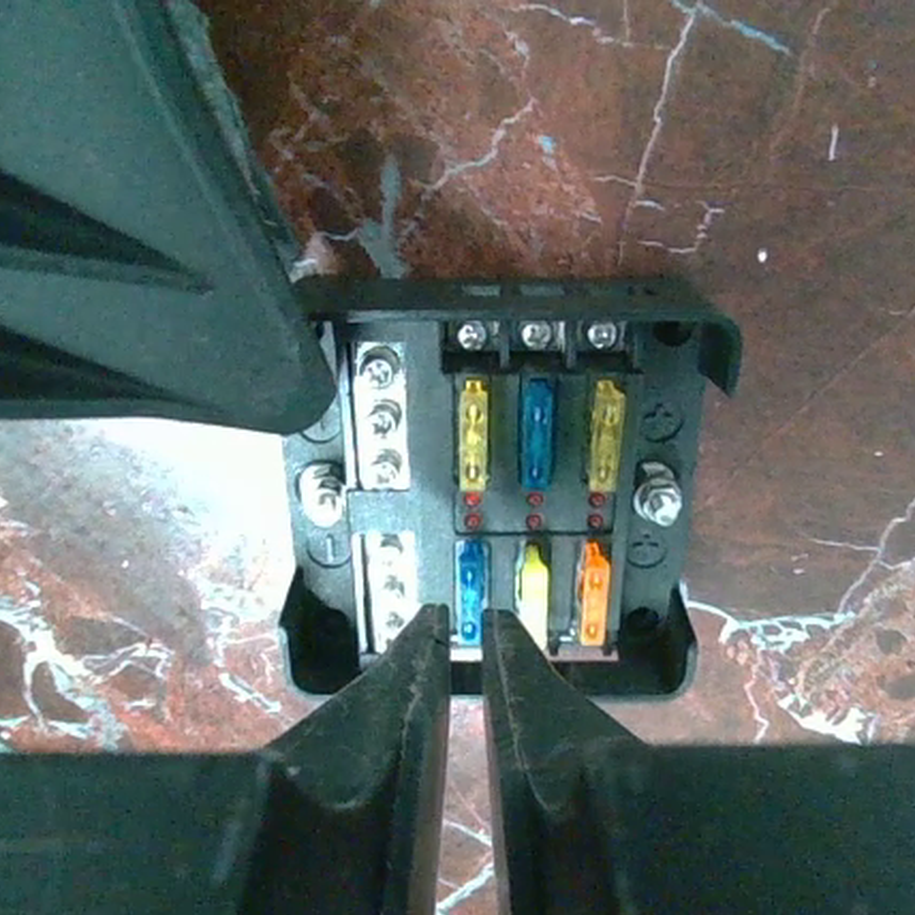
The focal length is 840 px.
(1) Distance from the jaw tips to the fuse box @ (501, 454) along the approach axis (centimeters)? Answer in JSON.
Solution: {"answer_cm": 3.2}
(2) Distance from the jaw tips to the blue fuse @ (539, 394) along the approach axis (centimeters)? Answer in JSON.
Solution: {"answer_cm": 3.4}
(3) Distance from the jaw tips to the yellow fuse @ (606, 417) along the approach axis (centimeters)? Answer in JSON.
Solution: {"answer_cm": 3.2}
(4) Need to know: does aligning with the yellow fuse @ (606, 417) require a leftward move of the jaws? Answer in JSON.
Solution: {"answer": false}
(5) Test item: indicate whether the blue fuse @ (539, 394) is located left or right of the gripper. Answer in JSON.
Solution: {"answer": "right"}
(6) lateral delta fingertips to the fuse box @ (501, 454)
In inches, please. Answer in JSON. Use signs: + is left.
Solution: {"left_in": -0.4}
